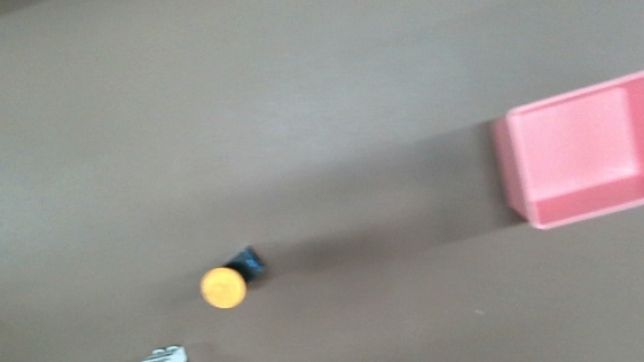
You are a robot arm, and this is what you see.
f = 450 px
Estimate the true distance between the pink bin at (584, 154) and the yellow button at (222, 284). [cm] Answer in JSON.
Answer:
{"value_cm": 37.9}
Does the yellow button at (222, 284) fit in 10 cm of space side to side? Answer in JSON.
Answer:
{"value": true}
